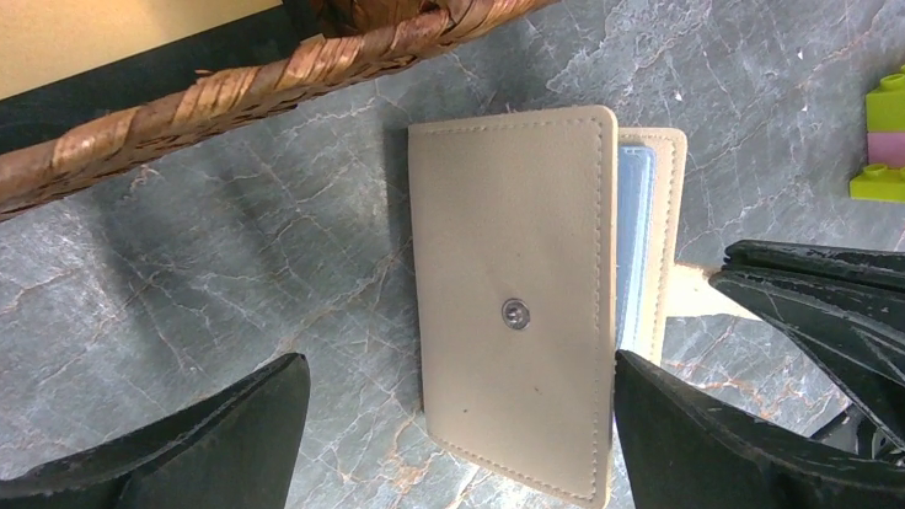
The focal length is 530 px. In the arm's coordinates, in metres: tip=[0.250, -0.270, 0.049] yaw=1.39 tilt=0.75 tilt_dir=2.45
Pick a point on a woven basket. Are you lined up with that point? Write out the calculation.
Woven basket: pixel (396, 31)
Where the gripper would land, going straight down: (417, 330)
Offset right in the image ~ -0.028 m
Offset up in the image ~ 0.074 m
Image right, in the arm's axes = (cos(yaw), sin(yaw)) = (cos(1.39), sin(1.39)) = (0.180, 0.984)
Image up, in the arm's axes = (-sin(yaw), cos(yaw)) = (-0.984, 0.180)
Move = offset right * image right + offset up * image up = -0.028 * (0.180, 0.984) + 0.074 * (-0.984, 0.180) = (-0.078, -0.014) m
New position = tip + move = (0.250, -0.270) + (-0.078, -0.014) = (0.172, -0.284) m
Length of the move = sqrt((-0.078)**2 + (-0.014)**2) = 0.079 m
Lined up (within 0.02 m)? 0.079 >= 0.02, so no
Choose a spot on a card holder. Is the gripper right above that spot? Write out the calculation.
Card holder: pixel (512, 172)
Where the gripper would land, going straight down: (417, 330)
Offset right in the image ~ 0.015 m
Offset up in the image ~ 0.052 m
Image right, in the arm's axes = (cos(yaw), sin(yaw)) = (cos(1.39), sin(1.39)) = (0.180, 0.984)
Image up, in the arm's axes = (-sin(yaw), cos(yaw)) = (-0.984, 0.180)
Move = offset right * image right + offset up * image up = 0.015 * (0.180, 0.984) + 0.052 * (-0.984, 0.180) = (-0.048, 0.024) m
New position = tip + move = (0.250, -0.270) + (-0.048, 0.024) = (0.202, -0.246) m
Length of the move = sqrt((-0.048)**2 + 0.024**2) = 0.054 m
Lined up (within 0.02 m)? 0.054 >= 0.02, so no
